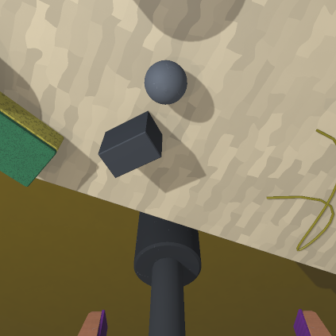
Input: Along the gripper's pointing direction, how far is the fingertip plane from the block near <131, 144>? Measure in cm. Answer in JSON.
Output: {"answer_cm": 22.1}
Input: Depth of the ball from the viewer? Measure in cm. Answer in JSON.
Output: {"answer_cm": 30.9}
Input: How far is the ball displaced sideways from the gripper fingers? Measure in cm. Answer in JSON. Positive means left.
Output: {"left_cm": 1.4}
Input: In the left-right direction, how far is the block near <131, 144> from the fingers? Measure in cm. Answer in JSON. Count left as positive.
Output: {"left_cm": 4.7}
